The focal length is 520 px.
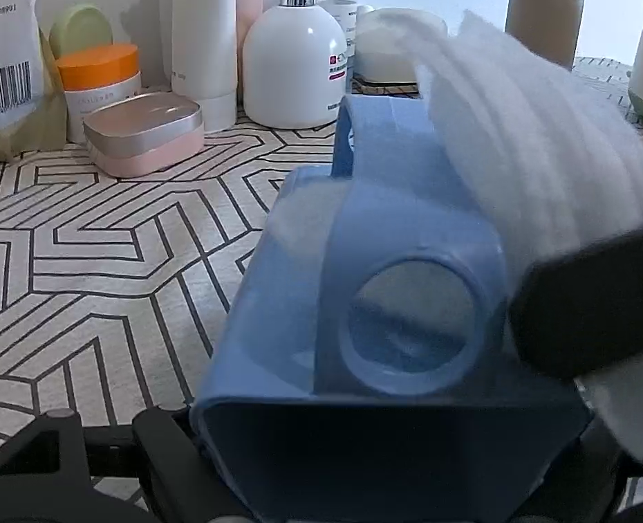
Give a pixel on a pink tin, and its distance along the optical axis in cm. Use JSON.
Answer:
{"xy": [143, 134], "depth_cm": 28.0}

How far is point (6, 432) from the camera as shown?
14.4cm

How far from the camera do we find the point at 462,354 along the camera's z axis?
0.071 meters

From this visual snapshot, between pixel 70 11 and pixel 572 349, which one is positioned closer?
pixel 572 349

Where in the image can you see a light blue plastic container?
[388, 276]

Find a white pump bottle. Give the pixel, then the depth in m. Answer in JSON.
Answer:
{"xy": [295, 61], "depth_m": 0.321}

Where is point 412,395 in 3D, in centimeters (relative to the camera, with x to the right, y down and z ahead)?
(1.3, 1.9, 7.1)

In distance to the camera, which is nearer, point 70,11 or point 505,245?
point 505,245

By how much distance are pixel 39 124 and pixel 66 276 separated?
0.534 feet

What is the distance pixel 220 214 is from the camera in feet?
0.836

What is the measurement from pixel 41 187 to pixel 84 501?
26.9cm

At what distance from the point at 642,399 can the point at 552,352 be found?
0.057 feet

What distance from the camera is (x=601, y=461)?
0.232 feet

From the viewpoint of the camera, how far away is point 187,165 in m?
0.302

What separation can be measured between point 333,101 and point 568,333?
1.005 feet

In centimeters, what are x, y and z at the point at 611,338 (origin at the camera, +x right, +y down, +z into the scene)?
(3.9, 1.0, 6.1)

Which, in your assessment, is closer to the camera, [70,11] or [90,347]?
[90,347]

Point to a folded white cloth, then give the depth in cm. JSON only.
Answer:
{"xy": [547, 165], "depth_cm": 6.8}

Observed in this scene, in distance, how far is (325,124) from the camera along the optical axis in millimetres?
351

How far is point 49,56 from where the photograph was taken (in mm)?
296

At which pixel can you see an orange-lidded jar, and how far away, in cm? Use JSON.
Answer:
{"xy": [101, 79], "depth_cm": 31.3}

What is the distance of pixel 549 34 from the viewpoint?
41.5 cm
